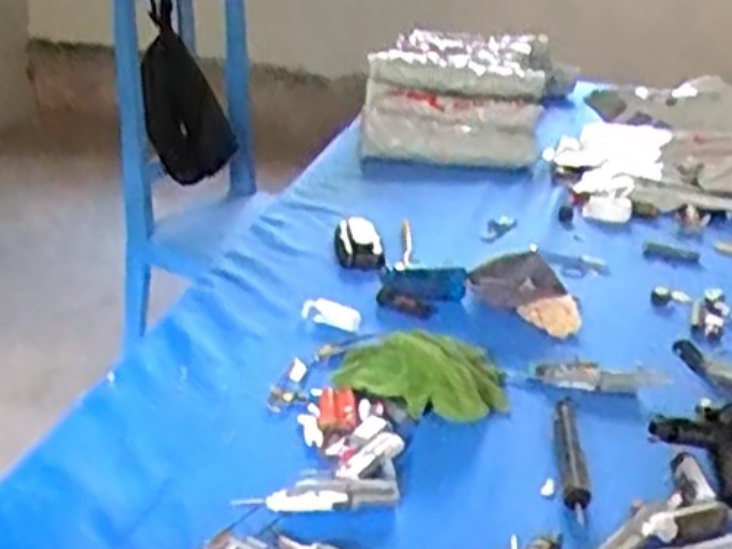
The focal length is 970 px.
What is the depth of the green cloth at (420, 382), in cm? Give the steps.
Edge pixels: (333, 372), (508, 403)
True span ~ 15.3 cm
Apparent span = sqrt((508 - 333)**2 + (403 - 372)**2) = 178 px
Depth = focal length * true span / apparent span = 970 * 15.3 / 178 = 83.4 cm
